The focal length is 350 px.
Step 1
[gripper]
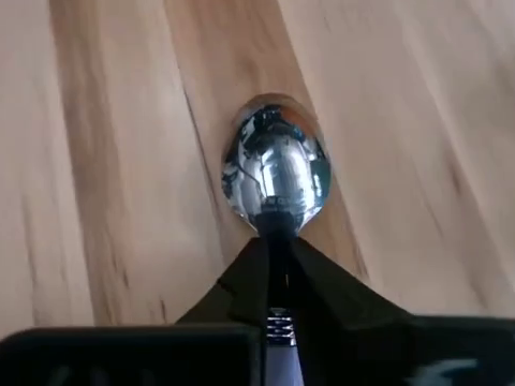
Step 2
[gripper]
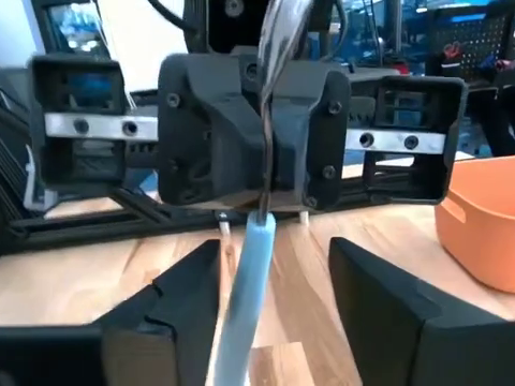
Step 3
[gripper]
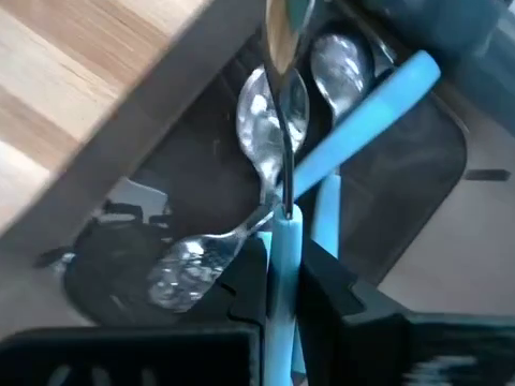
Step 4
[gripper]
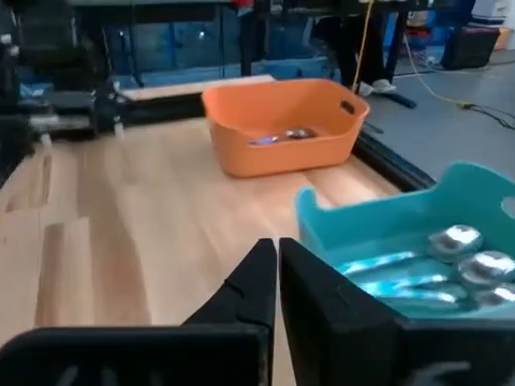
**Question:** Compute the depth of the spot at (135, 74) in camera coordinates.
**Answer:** It's about 344.4 cm away.

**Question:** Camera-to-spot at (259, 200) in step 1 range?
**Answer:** I'd estimate 10.7 cm.

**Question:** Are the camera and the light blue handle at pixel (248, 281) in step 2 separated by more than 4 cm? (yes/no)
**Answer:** Yes

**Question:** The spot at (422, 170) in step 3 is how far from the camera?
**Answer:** The camera is 16.9 cm from the spot at (422, 170) in step 3.

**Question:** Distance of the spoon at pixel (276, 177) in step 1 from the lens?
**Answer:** Roughly 10.8 cm from the viewpoint.

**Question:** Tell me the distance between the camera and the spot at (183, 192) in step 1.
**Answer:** About 11.8 cm from the camera.

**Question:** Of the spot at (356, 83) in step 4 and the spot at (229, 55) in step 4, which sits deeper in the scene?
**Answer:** The more distant is the spot at (229, 55) in step 4.

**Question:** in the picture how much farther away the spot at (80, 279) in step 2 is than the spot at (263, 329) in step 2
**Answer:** Looks like 9.5 cm.

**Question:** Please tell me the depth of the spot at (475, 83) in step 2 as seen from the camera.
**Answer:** The camera is 198.8 cm from the spot at (475, 83) in step 2.

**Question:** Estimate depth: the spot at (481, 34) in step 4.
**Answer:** Roughly 376.9 cm from the viewpoint.

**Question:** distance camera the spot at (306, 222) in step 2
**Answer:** I'd say 46.1 cm.

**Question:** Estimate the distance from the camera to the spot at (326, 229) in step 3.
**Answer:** Its depth is about 15.7 cm.

